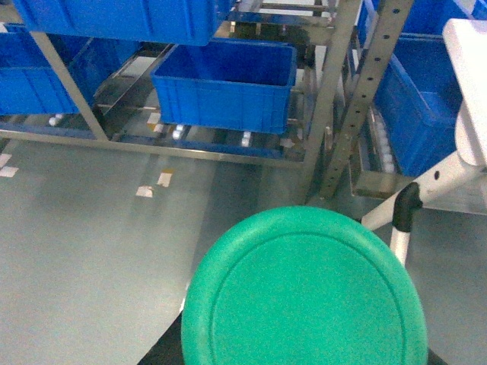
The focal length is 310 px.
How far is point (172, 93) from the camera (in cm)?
93.9
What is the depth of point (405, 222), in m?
0.637
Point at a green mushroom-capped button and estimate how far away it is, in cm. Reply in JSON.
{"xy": [303, 293], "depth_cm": 6.8}
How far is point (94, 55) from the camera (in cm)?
112.7
